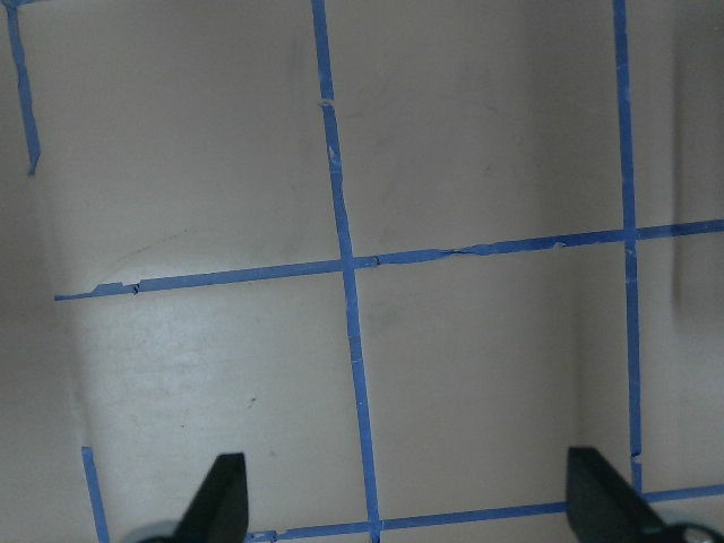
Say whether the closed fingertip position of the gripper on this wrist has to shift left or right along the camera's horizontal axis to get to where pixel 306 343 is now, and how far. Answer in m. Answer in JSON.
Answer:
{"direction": "left", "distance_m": 0.062}

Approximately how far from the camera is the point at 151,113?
0.42 m

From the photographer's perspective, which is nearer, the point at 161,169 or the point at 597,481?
the point at 597,481

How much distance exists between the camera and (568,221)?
1.439 feet

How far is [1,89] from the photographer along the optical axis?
42.2cm

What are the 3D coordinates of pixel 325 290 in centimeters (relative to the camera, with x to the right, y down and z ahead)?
(-3.3, 1.6, 44.6)

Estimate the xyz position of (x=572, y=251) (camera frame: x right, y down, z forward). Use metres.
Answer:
(0.175, -0.017, 0.442)

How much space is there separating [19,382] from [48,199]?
163 mm

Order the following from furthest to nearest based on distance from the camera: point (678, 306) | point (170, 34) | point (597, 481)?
point (678, 306) → point (170, 34) → point (597, 481)

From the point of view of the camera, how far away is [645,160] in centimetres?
43.2

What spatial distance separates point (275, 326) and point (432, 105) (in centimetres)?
22.5

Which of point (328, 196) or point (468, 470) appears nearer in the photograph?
point (328, 196)

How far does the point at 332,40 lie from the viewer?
418 mm

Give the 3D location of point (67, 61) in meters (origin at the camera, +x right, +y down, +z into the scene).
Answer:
(-0.238, -0.168, 0.419)

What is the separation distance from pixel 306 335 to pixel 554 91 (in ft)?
0.94

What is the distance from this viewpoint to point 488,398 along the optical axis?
1.510 ft

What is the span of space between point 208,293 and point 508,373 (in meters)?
0.27

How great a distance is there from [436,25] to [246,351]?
12.20 inches

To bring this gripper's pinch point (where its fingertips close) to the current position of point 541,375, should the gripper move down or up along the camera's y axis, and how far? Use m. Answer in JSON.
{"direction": "down", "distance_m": 0.032}

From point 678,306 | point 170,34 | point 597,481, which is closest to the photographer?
point 597,481

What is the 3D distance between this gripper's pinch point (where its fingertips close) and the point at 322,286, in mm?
293

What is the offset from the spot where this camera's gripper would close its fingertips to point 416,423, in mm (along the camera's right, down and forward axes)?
(34, 76, 303)

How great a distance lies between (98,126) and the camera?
0.43 metres

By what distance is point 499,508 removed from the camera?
47.5 cm

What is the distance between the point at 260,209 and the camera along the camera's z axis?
43.6 centimetres

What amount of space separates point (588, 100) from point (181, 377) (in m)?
0.41
